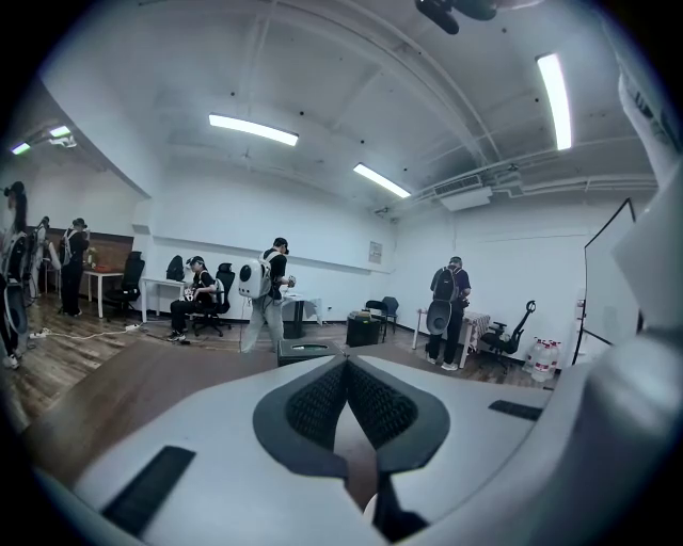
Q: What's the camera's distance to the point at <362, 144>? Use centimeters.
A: 249.2 cm, roughly.
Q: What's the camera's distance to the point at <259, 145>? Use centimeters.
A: 243.3 cm, roughly.
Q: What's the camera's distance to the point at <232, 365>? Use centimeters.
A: 48.1 cm, roughly.
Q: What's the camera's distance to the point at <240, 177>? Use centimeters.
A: 289.3 cm, roughly.
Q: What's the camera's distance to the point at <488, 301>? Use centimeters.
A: 262.4 cm, roughly.
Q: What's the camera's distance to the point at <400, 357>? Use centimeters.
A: 72.2 cm, roughly.
